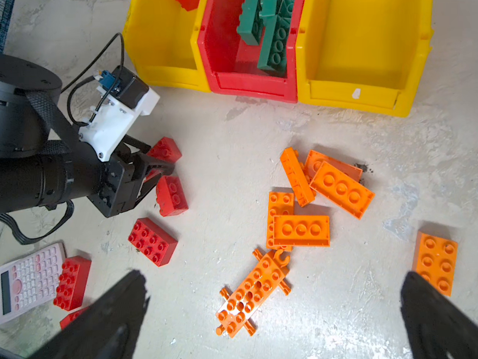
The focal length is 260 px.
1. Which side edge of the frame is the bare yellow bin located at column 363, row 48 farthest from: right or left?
Left
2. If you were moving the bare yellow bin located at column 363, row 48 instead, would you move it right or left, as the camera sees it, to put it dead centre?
Left
